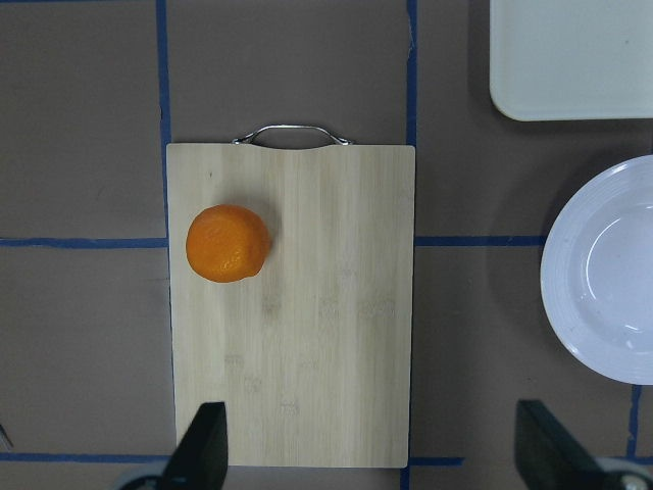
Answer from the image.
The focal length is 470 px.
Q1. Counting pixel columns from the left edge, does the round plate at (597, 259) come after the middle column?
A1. Yes

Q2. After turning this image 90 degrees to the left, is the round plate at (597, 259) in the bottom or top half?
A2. Top

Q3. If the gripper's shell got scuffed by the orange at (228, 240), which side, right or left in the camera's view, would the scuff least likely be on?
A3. Right

